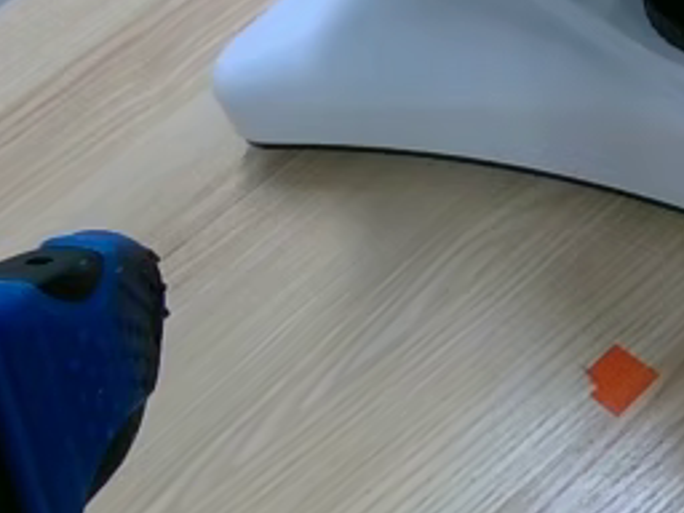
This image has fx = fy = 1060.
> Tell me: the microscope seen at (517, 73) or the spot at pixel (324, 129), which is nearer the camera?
the microscope seen at (517, 73)
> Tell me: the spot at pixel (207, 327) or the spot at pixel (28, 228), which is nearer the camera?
the spot at pixel (207, 327)
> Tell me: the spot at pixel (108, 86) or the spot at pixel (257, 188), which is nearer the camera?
the spot at pixel (257, 188)
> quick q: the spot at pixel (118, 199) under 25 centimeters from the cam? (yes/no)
no
